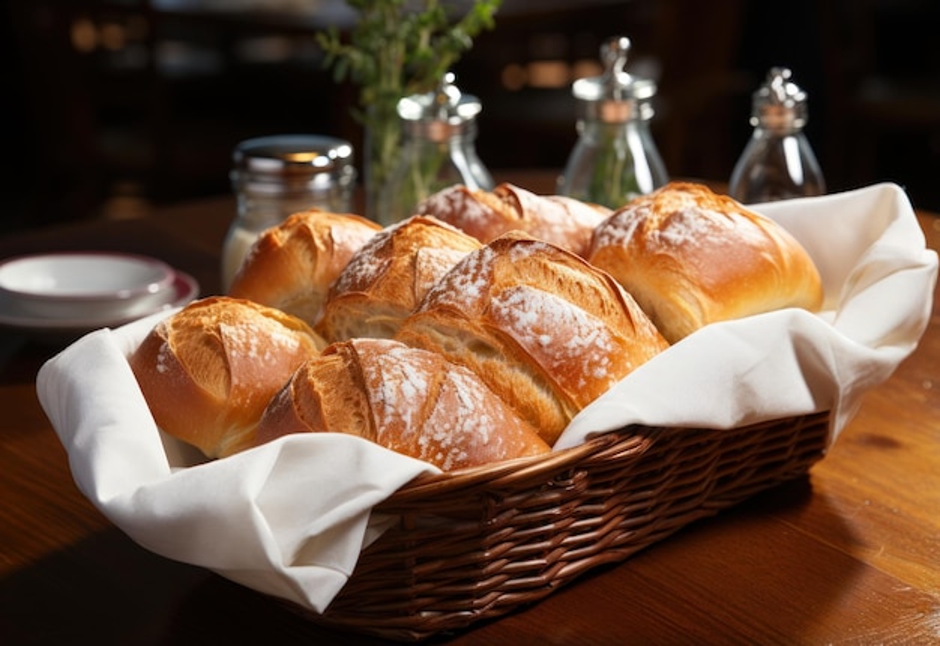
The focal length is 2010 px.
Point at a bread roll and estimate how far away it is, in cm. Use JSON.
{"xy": [400, 406], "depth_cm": 83.1}
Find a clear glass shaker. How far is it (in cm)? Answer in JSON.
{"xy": [613, 135], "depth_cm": 128.4}
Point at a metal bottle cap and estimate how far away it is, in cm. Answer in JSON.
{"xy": [292, 163], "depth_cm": 123.0}
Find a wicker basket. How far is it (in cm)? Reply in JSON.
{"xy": [553, 522], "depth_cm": 85.3}
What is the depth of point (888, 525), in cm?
92.9
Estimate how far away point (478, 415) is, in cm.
83.9
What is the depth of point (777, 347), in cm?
90.7
